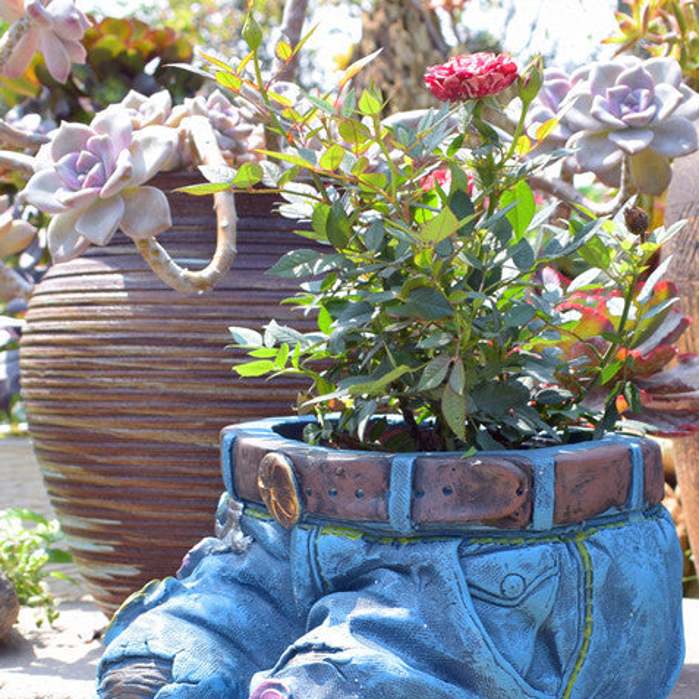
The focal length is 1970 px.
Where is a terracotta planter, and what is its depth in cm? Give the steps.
Location: (145, 390)
Edges: (93, 595), (192, 176)
Span in pixels = √((192 - 93)² + (595 - 176)²) = 431 px
Real span ≈ 27.0 cm
Depth = focal length · real span / span in pixels = 1970 · 27.0 / 431 = 123.4 cm
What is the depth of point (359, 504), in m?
0.973
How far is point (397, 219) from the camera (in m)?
0.965
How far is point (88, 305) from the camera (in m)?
1.242
